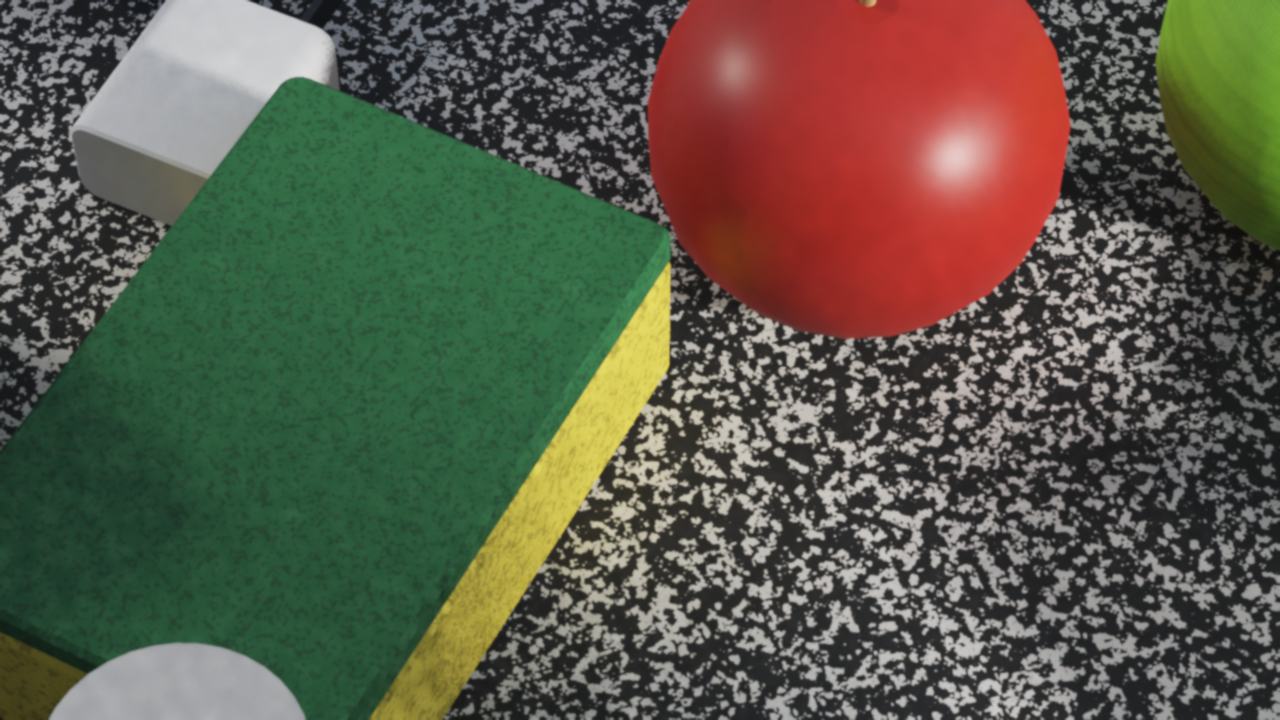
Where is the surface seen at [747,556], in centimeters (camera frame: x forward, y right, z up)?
(55.0, 1.7, -3.0)

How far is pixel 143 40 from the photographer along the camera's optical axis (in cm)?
58.7

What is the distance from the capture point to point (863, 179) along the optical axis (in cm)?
52.8

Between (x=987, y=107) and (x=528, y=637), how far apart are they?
0.348 feet

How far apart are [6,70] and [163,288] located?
8.9 centimetres

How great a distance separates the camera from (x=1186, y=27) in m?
0.56

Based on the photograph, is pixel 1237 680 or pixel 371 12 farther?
pixel 371 12

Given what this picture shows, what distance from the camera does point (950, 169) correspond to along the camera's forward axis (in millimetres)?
530

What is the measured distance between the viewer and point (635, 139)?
0.60m

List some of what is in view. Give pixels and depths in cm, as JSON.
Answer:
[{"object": "charger", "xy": [193, 97], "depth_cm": 57.9}]

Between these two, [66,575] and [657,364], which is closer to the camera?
[66,575]

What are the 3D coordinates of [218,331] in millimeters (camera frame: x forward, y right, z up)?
(531, -63, 4)

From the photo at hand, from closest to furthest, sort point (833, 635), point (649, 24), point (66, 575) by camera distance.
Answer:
point (66, 575) → point (833, 635) → point (649, 24)

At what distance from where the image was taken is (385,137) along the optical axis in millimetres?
553

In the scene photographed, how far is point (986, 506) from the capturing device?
555 millimetres

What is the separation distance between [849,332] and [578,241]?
45 millimetres

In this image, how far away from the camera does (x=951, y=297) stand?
1.790 feet
